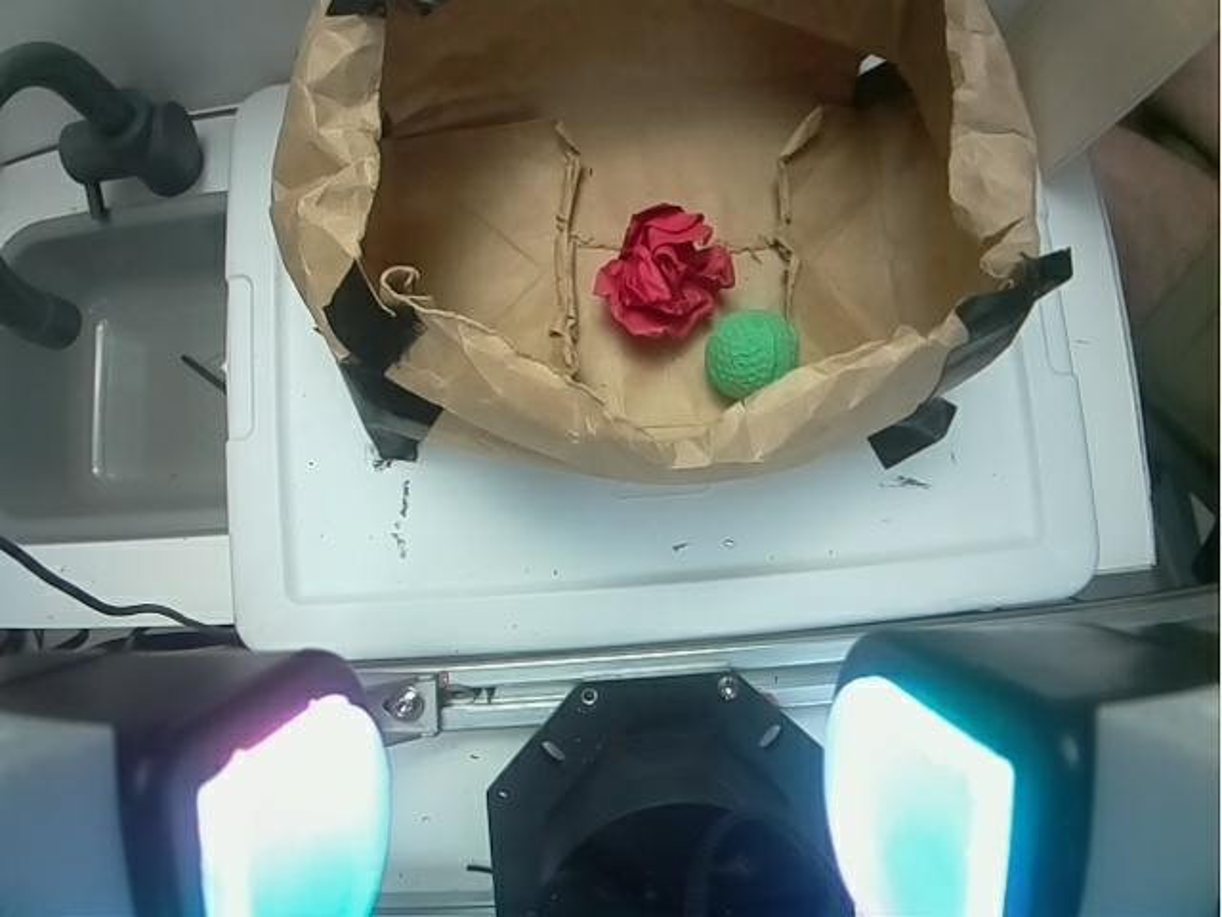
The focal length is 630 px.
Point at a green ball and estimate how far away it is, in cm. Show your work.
Location: (753, 344)
Edge pixels: (707, 372), (789, 326)
Apparent size = √((789 - 707)² + (372 - 326)²) = 94 px
True size ≈ 3.9 cm
Depth = focal length · true size / apparent size = 630 · 3.9 / 94 = 26.1 cm
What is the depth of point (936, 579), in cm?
28.0
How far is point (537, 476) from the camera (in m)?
0.293
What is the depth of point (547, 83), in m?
0.299
